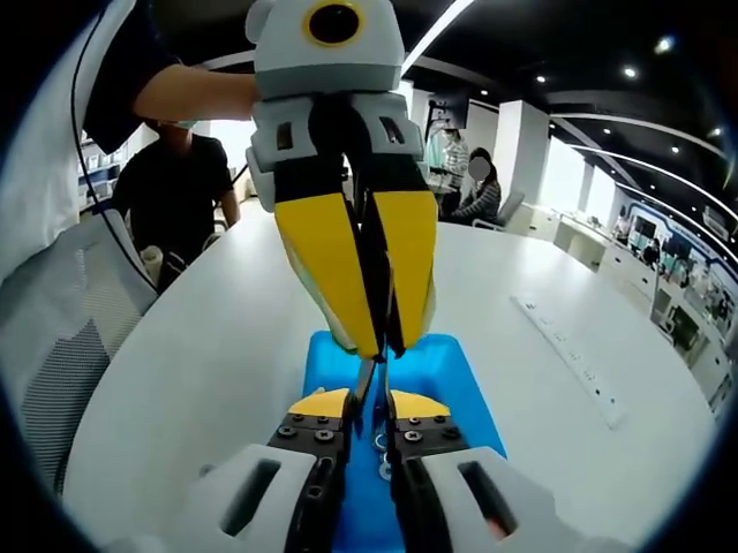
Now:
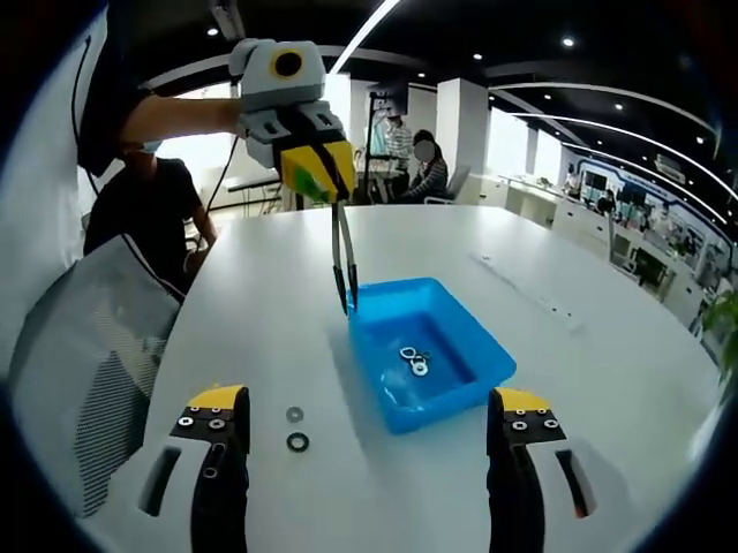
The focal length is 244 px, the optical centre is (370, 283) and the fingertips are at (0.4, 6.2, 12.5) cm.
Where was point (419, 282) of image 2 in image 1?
[434, 341]
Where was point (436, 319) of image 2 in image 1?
[440, 390]
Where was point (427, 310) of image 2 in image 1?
[433, 377]
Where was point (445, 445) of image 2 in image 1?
out of view
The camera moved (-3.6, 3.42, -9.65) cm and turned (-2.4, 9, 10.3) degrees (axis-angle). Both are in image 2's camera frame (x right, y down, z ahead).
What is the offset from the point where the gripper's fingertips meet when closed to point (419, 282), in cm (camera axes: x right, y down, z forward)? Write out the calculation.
Same point in image 1: (434, 341)
Lens distortion: small
Without the rotation = (434, 341) rotated by (2.4, -9, -10.3) degrees = (402, 320)
Parallax in y = 320 - 282 = 38 px
Pixels from centre = 320 - 283 = 37 px
Depth = (focal length · move down - pixels from centre · move ahead) / parallax = (244 · 3.42 - 37 · (-9.65)) / 38 = (834.48 - (-357.05)) / 38 = 1191.53 / 38 = 31.4 cm
Right of the camera = (x - centre x) · depth / focal length = (419 - 370) · 31.4 / 244 = 6.3 cm
Down from the camera = (y - centre y) · depth / focal length = (282 - 283) · 31.4 / 244 = -0.1 cm
From the fingertips = (right, down, depth) - fingertips = (6.3, -0.1, 31.4) - (0.4, 6.2, 12.5) = (5.9, -6.3, 18.9) cm
Between the fingers? no
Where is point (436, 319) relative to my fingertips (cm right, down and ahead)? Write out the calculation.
Same point in image 1: (440, 390)
Lens distortion: too large to triangulate
Depth ≈ 30.4 cm
Right of the camera ≈ 8.5 cm
Down from the camera ≈ 4.7 cm
From the fingertips = (right, down, depth) - fingertips = (8.5, 4.7, 30.4) - (0.4, 6.2, 12.5) = (8.1, -1.5, 17.9) cm
Between the fingers? no
